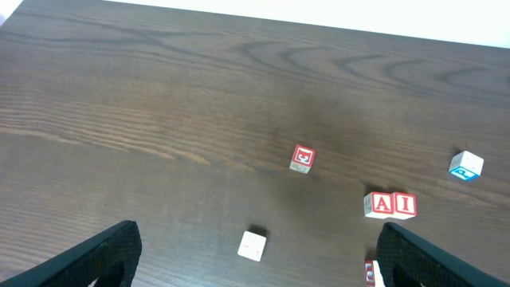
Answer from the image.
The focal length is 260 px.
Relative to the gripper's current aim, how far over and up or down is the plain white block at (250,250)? Left by 0.008 m, down by 0.200 m
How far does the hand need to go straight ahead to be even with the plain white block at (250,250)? 0.169 m
